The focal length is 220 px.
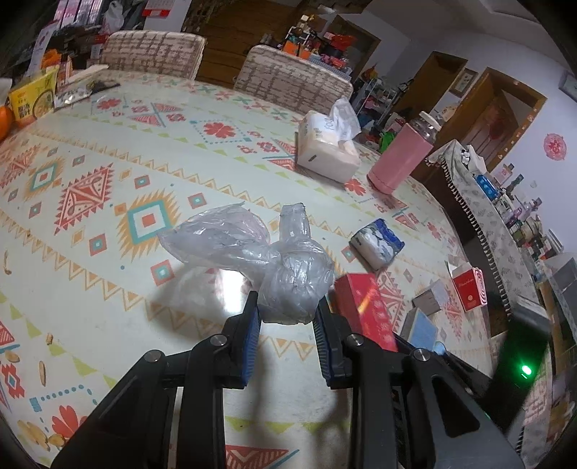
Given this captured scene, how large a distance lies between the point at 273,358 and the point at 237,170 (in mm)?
222

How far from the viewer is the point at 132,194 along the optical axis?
187 mm

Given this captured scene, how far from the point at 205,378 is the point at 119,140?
1.040 ft

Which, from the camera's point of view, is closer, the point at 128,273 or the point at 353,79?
the point at 128,273

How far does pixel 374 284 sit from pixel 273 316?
0.133m

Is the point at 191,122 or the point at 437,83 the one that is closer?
the point at 191,122

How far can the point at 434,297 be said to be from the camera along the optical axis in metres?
0.236

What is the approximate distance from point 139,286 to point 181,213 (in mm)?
86

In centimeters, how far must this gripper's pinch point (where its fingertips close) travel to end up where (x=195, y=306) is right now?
7.9

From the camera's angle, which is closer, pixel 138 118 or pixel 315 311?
pixel 315 311

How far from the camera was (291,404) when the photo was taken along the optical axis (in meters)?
0.140

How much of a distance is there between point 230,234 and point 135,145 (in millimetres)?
236

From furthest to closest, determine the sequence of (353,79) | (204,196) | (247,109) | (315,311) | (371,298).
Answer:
(353,79)
(247,109)
(204,196)
(371,298)
(315,311)

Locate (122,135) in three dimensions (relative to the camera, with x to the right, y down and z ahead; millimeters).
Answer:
(-237, -151, 226)

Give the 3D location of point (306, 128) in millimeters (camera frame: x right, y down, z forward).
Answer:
(32, -190, 341)

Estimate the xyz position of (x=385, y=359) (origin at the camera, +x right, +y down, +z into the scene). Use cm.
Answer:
(3.5, 4.3, 6.6)

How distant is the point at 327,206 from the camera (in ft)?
0.994

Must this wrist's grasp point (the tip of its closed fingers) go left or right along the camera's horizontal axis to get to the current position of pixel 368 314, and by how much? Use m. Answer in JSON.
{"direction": "right", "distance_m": 0.072}

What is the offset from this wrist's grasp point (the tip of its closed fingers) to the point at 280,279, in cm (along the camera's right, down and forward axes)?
(-0.3, -1.6, -2.2)

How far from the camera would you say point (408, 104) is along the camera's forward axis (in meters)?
2.758

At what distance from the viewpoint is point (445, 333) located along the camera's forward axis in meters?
0.257

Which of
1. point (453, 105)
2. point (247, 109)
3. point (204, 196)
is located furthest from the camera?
point (453, 105)

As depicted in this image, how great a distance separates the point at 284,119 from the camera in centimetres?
43.7

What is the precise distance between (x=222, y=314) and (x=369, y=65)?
516.9 centimetres

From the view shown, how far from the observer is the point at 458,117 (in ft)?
5.548

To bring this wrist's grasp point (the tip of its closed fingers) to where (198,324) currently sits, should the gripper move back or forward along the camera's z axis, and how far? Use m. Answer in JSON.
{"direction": "forward", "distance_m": 0.021}

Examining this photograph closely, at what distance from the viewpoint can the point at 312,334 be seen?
0.185 metres
